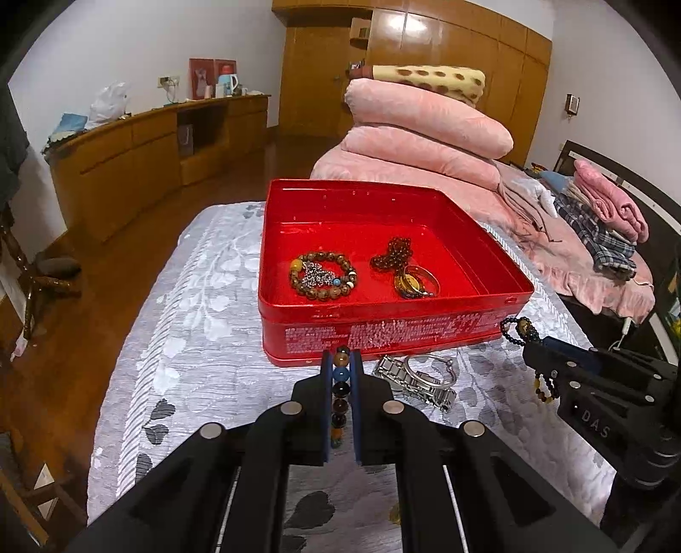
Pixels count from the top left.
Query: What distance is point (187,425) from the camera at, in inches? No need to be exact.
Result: Around 6 in.
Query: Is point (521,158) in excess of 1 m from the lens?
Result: Yes.
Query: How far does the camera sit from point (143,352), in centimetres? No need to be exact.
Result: Around 18 cm.
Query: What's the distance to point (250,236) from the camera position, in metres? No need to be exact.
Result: Around 0.33 m.
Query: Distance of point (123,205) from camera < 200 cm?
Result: Yes.
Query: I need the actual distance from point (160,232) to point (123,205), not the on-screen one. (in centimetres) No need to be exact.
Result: Around 31 cm.
